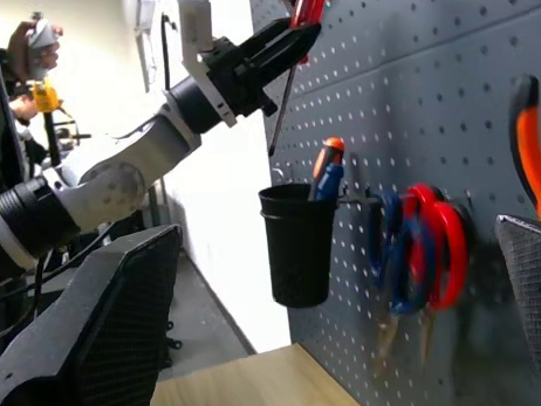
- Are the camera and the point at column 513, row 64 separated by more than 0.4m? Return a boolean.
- False
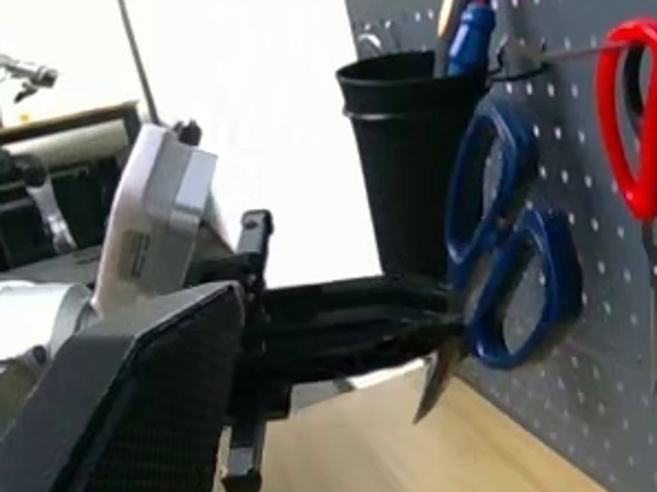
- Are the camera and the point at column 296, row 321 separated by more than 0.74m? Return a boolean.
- False
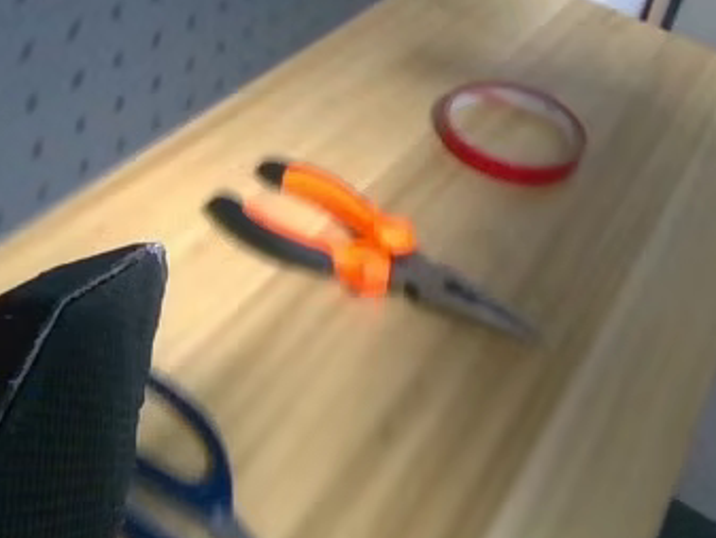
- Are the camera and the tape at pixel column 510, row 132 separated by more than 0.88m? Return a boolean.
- False
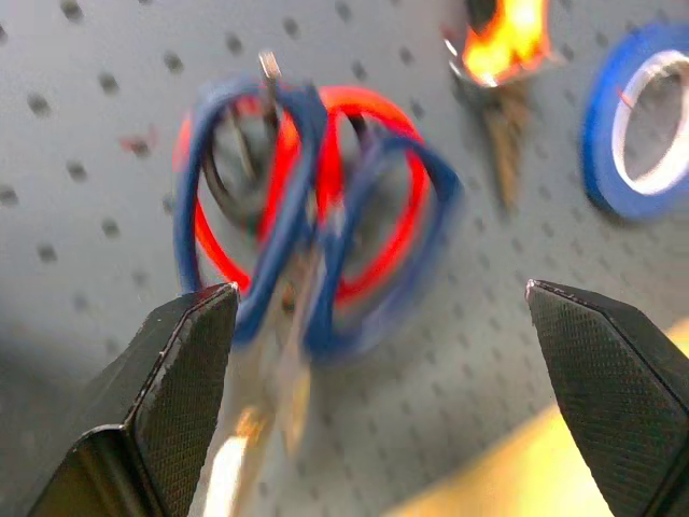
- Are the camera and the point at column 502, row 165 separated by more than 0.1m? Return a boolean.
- True
